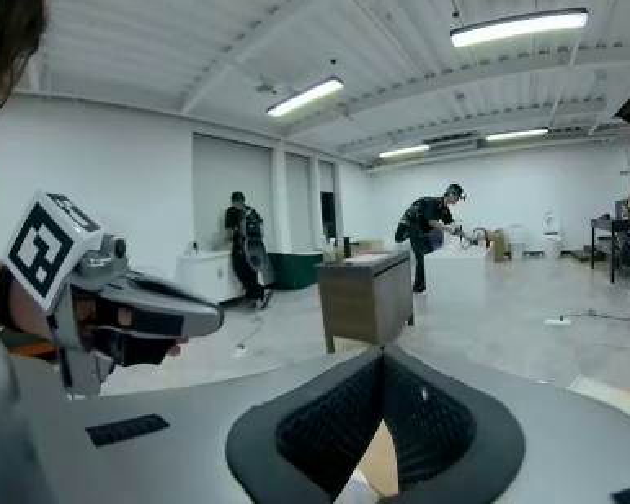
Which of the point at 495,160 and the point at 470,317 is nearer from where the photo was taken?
the point at 470,317

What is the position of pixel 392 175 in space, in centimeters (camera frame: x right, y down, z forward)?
(196.4, -201.0, 599.0)

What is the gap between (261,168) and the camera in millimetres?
4554

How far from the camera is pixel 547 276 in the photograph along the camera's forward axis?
2.68 m

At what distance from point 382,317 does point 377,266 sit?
37.8 centimetres

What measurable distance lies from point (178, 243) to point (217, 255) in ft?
2.04

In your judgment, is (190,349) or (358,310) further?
(190,349)

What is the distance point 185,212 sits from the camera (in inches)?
135.94

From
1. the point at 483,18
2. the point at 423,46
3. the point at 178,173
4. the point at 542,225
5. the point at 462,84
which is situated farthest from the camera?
the point at 542,225

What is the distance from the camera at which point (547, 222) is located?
3.74 m

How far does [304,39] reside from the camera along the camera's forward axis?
201.6 centimetres

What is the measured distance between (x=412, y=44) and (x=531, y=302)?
3.19m

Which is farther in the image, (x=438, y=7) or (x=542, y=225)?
(x=542, y=225)

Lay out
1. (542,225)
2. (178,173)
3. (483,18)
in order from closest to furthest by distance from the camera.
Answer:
(483,18) < (178,173) < (542,225)

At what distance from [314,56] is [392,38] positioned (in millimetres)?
889

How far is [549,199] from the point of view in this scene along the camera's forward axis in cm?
363.7

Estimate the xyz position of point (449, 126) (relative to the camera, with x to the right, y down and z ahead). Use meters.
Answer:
(2.448, -2.402, 3.808)

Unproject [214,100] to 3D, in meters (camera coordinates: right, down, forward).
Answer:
(-1.554, -2.103, 3.229)

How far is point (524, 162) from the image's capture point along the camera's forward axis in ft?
12.72

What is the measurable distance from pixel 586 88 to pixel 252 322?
5746mm

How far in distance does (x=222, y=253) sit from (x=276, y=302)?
1.01 meters

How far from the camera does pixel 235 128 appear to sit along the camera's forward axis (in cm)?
380.9

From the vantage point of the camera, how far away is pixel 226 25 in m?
1.77
